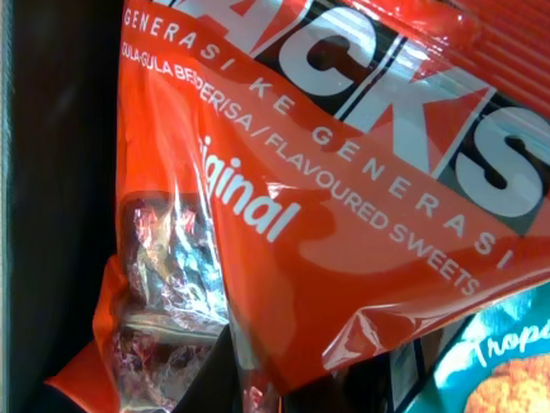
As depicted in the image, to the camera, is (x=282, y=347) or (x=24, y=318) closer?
(x=282, y=347)

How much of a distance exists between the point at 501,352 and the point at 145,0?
125 millimetres

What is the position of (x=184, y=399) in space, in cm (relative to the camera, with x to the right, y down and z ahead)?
(-1.3, 2.9, 6.1)

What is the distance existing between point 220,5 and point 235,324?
0.211ft

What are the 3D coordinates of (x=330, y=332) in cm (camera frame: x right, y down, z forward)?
(1.0, 2.2, 7.3)

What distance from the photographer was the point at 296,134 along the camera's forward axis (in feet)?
0.254

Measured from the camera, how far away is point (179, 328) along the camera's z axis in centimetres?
10.0

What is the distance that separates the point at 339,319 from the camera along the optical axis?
7.3 centimetres

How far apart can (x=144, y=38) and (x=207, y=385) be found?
0.226 feet

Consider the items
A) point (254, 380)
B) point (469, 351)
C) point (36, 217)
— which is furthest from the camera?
point (469, 351)

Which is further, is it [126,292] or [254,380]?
[126,292]

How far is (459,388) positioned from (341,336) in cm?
7.2

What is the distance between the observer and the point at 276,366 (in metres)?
0.073

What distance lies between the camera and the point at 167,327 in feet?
0.334

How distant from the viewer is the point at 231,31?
0.273 feet

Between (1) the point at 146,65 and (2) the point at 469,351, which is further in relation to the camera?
(2) the point at 469,351

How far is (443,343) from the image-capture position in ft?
0.400

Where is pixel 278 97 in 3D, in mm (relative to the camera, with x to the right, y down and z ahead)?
(1, -21, 79)

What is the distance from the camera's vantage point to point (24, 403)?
0.115 meters

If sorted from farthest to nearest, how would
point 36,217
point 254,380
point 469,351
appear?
point 469,351 > point 36,217 > point 254,380

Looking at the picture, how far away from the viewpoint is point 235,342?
0.265 ft

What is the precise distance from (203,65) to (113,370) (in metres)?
0.080
